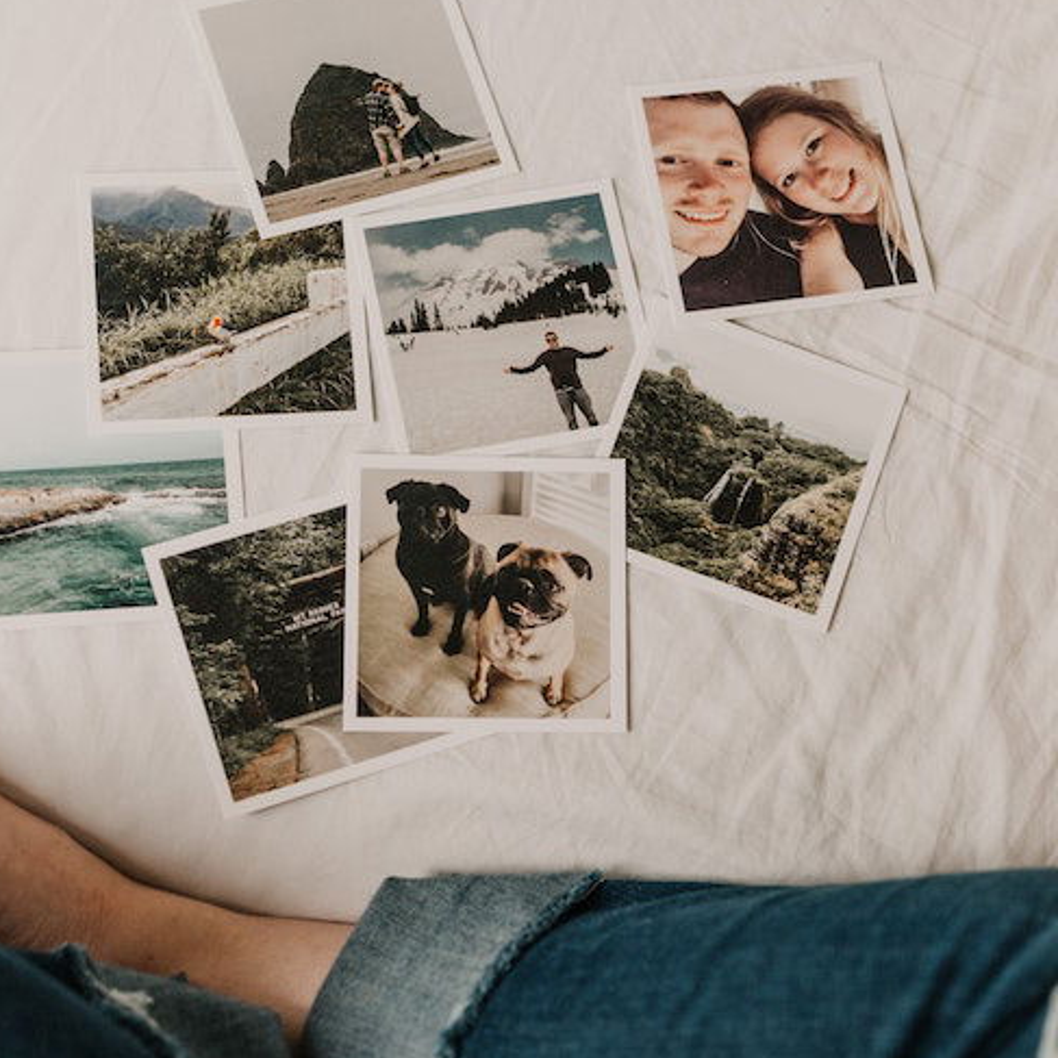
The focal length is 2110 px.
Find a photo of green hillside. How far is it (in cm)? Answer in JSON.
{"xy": [194, 276], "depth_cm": 103.2}
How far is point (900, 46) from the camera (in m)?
1.057
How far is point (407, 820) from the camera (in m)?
1.004
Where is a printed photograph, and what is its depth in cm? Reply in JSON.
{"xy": [752, 465], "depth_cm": 102.7}
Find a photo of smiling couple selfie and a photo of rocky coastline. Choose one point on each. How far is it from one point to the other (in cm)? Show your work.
Photo of smiling couple selfie: at (781, 192), depth ≈ 105.1 cm
Photo of rocky coastline: at (68, 492), depth ≈ 101.3 cm
Gap across the image ≈ 38.0 cm
Depth gap = 105.1 - 101.3 = 3.8 cm
Total distance = √(gap across the image² + depth gap²) = √(38.0² + 3.8²) = 38.2 cm
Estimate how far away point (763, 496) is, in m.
1.025
